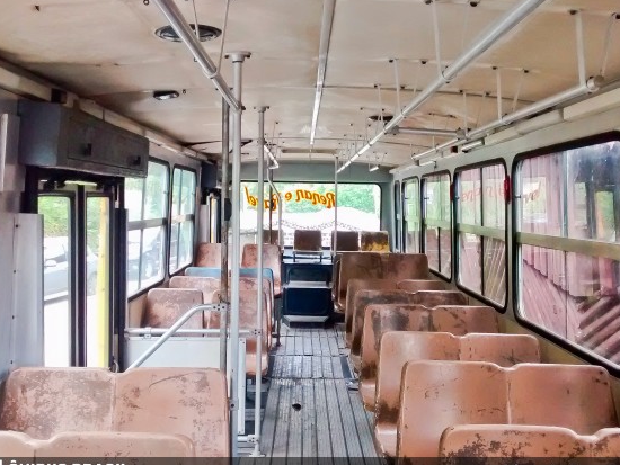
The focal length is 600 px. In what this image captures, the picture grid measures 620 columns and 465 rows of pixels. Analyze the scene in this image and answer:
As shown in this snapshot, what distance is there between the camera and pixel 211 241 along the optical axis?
349 inches

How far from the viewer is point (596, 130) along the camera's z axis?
10.6 ft

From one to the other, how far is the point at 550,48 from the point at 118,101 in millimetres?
2836

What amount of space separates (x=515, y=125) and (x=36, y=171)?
3098 mm

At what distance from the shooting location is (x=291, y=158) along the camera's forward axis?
32.2 ft

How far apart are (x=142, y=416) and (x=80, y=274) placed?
1.34 metres

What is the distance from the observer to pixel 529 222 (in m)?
4.38

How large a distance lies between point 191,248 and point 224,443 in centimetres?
552

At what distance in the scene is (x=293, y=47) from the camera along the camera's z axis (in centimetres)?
288

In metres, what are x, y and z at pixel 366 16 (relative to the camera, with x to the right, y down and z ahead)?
(0.22, -0.85, 2.34)

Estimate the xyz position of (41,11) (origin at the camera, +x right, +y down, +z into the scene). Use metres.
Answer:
(-0.99, -0.82, 2.22)

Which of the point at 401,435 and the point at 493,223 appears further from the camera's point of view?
the point at 493,223

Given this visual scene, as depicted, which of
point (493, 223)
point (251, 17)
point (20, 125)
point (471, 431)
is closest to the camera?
point (471, 431)

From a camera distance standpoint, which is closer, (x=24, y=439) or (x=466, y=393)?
(x=24, y=439)

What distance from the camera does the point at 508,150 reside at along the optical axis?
15.3 feet

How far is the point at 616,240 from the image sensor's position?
3122 millimetres

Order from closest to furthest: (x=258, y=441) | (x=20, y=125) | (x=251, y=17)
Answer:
(x=251, y=17) → (x=20, y=125) → (x=258, y=441)

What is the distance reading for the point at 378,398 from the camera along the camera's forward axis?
10.9 ft

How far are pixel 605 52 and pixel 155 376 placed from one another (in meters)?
2.31

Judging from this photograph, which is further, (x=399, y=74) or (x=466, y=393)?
(x=399, y=74)

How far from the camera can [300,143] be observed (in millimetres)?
7704

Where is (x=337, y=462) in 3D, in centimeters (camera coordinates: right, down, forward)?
(18, 147, 386)

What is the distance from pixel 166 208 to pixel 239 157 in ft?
11.7
